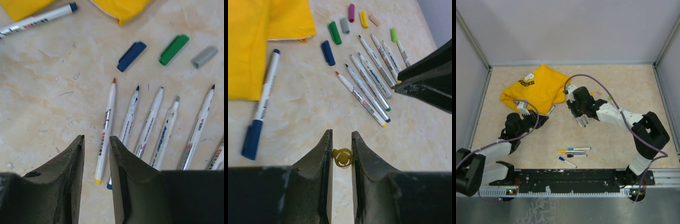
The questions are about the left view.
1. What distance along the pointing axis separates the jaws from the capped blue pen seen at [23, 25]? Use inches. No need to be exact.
5 in
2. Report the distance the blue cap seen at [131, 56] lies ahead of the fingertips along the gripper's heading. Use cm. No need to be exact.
11 cm
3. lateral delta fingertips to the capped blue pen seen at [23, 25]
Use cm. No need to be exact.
Left by 9 cm
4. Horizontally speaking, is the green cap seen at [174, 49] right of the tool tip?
Yep
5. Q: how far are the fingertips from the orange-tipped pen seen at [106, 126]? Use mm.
78 mm
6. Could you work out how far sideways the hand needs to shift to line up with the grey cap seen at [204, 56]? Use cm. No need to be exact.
Right by 13 cm
